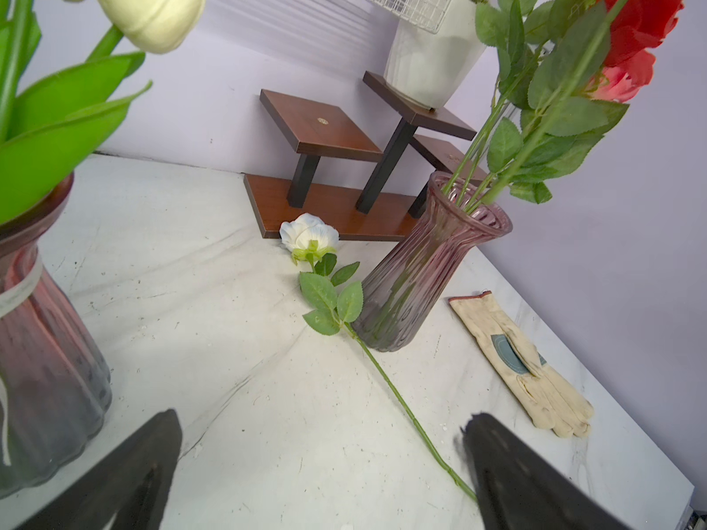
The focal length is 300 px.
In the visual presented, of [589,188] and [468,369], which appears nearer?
[468,369]

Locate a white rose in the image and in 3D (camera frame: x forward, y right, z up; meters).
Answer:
[308,232], at (0.443, -0.071, 0.045)

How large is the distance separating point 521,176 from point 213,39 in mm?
439

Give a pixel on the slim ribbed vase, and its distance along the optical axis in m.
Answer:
(423, 274), 0.349 m

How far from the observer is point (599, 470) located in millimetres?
460

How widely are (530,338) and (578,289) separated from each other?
0.152m

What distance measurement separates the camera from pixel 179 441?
8.9cm

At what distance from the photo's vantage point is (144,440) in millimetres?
72

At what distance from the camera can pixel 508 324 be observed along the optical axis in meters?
0.586

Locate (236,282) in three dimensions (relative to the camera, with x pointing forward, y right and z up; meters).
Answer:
(0.388, -0.159, -0.022)

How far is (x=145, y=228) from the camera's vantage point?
0.377 metres

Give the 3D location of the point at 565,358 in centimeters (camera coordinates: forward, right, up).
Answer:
(62.5, 41.1, -17.2)

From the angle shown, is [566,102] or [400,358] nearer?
[566,102]

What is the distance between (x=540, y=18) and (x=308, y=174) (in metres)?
0.335

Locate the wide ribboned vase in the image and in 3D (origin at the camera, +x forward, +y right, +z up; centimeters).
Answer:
[1, 367], at (12.4, -16.4, -4.5)

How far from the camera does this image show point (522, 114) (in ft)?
1.098

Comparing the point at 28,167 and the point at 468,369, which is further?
the point at 468,369

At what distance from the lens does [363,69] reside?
52.5cm

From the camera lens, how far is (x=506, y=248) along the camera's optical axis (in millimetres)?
776

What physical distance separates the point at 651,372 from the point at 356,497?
597 millimetres
